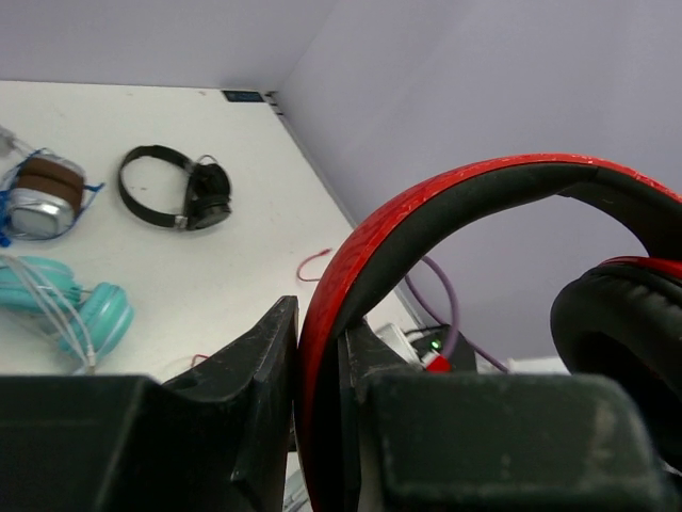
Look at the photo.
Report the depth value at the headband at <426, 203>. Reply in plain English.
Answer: The range from the camera to the headband at <426, 203> is 4.6 in.
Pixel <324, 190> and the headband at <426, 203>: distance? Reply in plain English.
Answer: A string stretched from pixel <324, 190> to the headband at <426, 203> would measure 32.7 in.
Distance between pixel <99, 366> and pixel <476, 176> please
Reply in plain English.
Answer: Straight-line distance, pixel <99, 366> to pixel <476, 176>: 20.5 in.
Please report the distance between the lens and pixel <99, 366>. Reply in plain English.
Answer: Pixel <99, 366> is at a depth of 19.6 in.
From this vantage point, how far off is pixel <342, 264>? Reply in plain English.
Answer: The camera's distance to pixel <342, 264> comes out to 4.6 in.
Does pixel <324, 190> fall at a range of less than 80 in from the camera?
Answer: Yes
